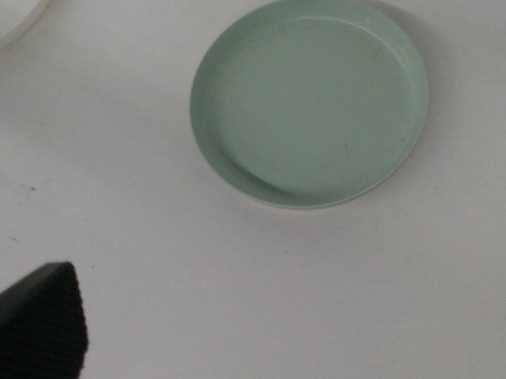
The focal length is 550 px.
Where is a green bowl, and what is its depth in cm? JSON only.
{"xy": [310, 99], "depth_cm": 43.9}
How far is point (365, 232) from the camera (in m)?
0.40
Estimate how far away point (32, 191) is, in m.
0.45
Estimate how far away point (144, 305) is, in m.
0.40
